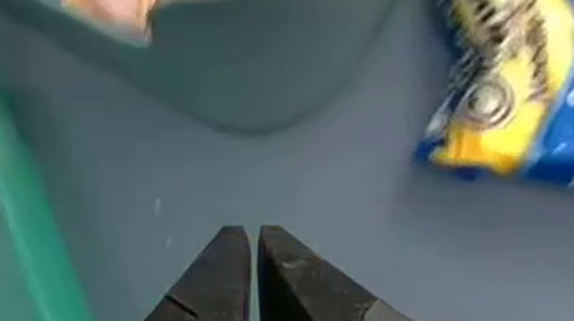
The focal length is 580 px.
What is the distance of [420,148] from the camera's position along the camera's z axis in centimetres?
24.9

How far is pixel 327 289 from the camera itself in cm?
7.9

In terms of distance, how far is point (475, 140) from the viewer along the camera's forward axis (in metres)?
0.226

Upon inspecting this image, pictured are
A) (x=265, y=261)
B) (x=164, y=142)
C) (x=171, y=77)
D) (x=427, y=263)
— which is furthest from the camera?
(x=164, y=142)

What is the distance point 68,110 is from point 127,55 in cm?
7.4

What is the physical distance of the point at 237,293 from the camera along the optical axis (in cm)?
7.6

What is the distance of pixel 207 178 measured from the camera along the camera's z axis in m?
0.252

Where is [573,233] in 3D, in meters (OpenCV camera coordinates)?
(0.108, 0.028, 0.237)

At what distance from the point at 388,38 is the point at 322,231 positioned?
3.84 inches

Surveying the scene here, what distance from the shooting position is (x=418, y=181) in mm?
248

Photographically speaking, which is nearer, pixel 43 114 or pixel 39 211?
pixel 39 211

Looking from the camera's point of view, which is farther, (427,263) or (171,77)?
(427,263)

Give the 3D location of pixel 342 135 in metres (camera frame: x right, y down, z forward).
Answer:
(0.023, -0.011, 0.257)

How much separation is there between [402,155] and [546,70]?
0.203ft

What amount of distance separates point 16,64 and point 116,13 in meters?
0.082

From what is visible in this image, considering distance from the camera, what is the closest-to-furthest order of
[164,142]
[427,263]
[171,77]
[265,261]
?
[265,261]
[171,77]
[427,263]
[164,142]

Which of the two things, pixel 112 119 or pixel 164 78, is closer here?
pixel 164 78

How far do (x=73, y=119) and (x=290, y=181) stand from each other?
0.354 feet

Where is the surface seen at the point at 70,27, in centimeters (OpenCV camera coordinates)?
(-8.6, -5.3, 21.9)

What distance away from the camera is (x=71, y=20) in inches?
8.08

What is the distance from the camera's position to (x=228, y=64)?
0.187 meters

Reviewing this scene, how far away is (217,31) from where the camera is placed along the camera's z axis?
0.164 meters
